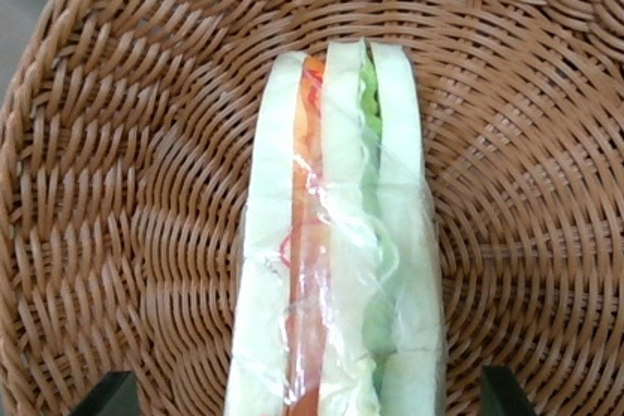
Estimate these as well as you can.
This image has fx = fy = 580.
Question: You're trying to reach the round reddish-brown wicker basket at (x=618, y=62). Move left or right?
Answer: right

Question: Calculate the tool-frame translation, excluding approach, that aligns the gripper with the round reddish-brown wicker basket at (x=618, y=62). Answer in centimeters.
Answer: 10.5 right, 8.1 up

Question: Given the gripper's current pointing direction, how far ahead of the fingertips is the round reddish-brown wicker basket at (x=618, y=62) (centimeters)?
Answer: 4.9

